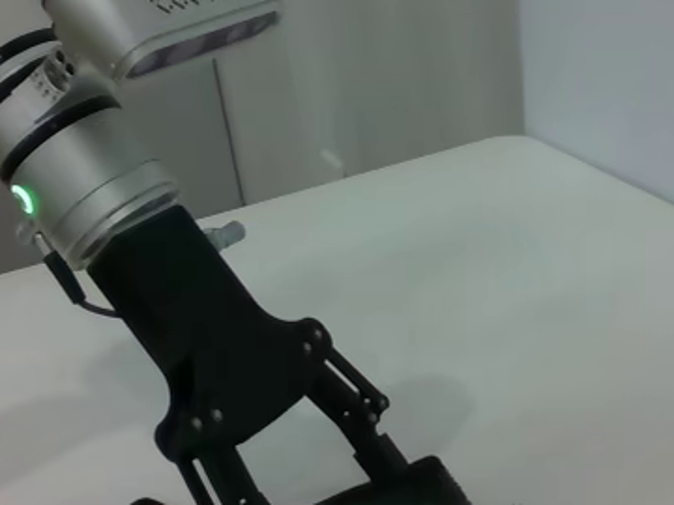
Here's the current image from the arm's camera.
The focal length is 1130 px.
Estimate how far from the lens the surface at [586, 10] is. Write numbers in words.
=> Seventy-seven centimetres.
How far away from the viewer does the surface at [622, 356] sit? Write numbers in words.
=> Fifty-nine centimetres.
Estimate how far from the lens the surface at [88, 92] is. Write numbers in words.
=> Forty-three centimetres.
